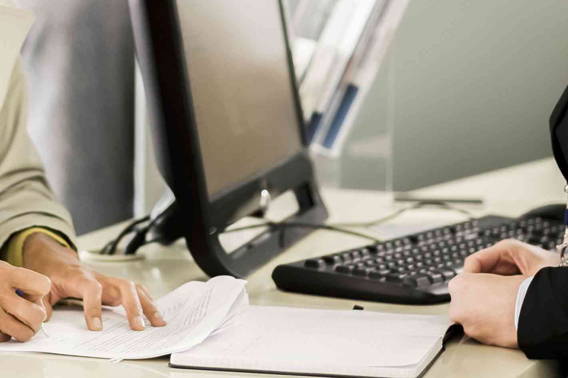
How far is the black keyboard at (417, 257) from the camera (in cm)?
170.5
